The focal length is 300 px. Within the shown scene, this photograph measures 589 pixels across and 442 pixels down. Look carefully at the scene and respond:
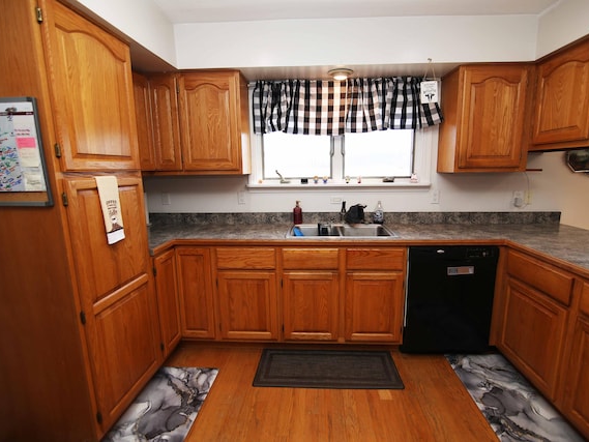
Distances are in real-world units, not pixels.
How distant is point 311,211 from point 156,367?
5.47 ft

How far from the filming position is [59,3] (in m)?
1.28

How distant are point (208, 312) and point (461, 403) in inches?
69.7

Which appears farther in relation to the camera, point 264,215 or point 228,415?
point 264,215

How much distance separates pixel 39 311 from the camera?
1375 millimetres

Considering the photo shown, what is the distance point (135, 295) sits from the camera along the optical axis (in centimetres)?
178

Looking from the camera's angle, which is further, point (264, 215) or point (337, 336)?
point (264, 215)

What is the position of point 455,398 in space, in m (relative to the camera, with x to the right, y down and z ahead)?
(0.99, 1.08, 1.81)

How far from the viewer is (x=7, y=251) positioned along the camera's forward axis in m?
1.33

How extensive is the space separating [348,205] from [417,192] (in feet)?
2.06

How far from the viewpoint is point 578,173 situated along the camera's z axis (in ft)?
7.83

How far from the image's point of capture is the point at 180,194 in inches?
110

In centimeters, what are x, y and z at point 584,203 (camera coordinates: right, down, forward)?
(235, -14, 237)

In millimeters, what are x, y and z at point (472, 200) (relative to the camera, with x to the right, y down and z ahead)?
(1590, -184, 2636)

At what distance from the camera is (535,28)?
2089mm

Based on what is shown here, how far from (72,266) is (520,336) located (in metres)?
2.56

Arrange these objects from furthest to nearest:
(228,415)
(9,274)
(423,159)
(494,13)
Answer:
1. (423,159)
2. (494,13)
3. (228,415)
4. (9,274)

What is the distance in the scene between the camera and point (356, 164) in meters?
2.75

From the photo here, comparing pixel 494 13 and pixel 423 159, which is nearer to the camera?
pixel 494 13

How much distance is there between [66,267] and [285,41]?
6.48 feet

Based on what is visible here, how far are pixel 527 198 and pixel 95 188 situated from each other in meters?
3.18

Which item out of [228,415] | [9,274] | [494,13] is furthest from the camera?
[494,13]

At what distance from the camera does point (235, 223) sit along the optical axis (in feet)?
9.19
